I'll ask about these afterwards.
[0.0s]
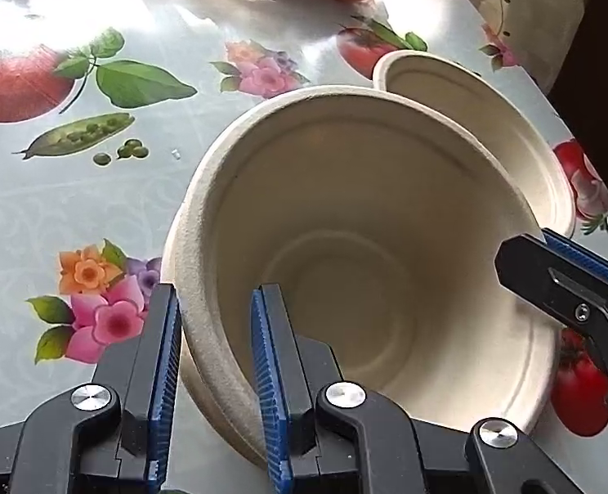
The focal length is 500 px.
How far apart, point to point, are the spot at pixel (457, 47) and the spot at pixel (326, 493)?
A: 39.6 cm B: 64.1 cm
A
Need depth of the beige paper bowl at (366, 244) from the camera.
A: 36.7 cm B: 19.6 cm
B
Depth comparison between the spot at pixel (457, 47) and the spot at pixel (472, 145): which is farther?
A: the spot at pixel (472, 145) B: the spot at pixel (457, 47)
B
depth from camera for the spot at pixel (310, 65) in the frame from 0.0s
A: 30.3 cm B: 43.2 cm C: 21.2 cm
A
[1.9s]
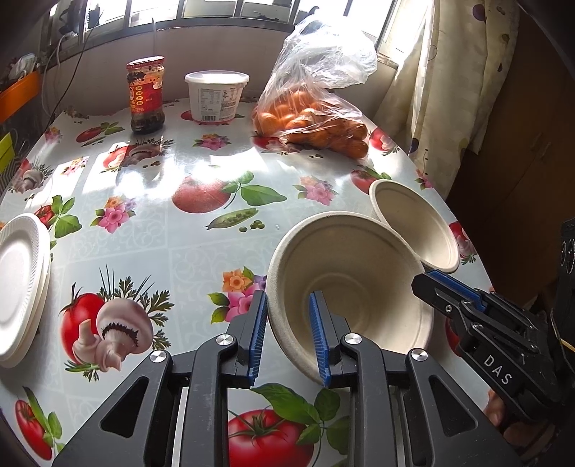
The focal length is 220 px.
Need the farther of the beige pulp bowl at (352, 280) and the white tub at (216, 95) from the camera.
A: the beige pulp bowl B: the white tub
B
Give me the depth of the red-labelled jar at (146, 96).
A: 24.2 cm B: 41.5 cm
A
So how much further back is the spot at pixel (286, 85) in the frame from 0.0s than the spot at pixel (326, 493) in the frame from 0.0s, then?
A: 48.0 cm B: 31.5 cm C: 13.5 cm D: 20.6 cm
D
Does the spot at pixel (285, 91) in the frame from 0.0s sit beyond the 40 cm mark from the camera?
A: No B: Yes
A
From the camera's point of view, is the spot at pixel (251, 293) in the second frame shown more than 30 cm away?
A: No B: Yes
A
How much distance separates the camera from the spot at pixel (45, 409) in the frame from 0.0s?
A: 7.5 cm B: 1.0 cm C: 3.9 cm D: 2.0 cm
A
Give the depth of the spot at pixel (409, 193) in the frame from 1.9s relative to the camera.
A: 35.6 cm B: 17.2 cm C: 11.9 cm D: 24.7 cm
D
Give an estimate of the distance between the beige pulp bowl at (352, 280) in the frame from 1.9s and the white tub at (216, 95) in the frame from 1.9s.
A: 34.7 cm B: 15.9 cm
A
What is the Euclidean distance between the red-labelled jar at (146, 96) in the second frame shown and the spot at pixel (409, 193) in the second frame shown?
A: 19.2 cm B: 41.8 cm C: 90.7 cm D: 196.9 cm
B
